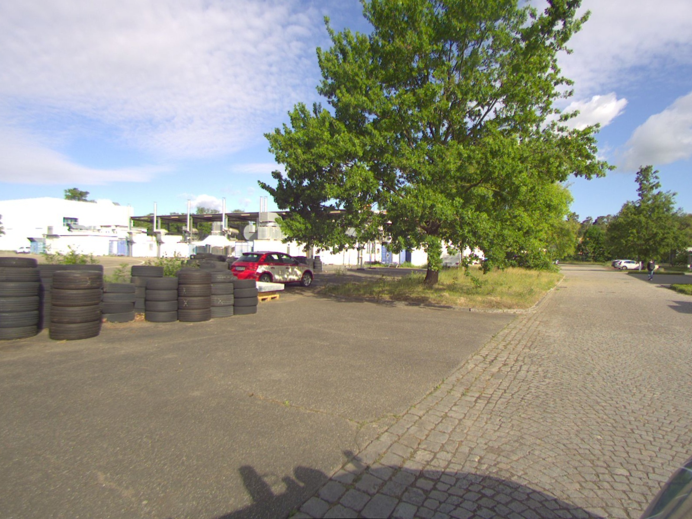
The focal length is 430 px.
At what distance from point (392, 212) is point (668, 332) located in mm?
6413

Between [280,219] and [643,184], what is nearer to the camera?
[280,219]

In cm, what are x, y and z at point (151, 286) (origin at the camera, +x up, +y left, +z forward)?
(-53, 394, 875)

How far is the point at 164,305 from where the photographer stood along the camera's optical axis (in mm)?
8783

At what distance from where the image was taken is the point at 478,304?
41.1 feet

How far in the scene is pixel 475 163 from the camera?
39.8 ft

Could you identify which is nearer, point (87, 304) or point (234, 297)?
point (87, 304)

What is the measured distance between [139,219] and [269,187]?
74403mm

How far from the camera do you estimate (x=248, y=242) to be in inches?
2372

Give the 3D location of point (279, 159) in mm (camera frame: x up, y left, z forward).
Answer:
(2638, 1815, 11756)

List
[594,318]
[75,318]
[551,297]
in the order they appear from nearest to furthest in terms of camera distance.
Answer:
[75,318] → [594,318] → [551,297]

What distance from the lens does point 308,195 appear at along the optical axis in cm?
1422

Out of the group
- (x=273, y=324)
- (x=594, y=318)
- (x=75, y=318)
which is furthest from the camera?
(x=594, y=318)

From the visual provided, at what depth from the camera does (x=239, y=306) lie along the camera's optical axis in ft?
33.0

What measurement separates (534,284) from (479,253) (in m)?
9.30

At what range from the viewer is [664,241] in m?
54.2

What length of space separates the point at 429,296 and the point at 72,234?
8414 cm

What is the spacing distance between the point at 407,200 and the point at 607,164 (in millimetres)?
5998

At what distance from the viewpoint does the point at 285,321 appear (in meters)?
8.92

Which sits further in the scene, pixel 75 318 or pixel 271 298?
pixel 271 298

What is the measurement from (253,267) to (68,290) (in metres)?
9.63

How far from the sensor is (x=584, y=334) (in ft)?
27.7

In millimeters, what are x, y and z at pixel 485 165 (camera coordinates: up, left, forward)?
(2371, -3678, 11222)
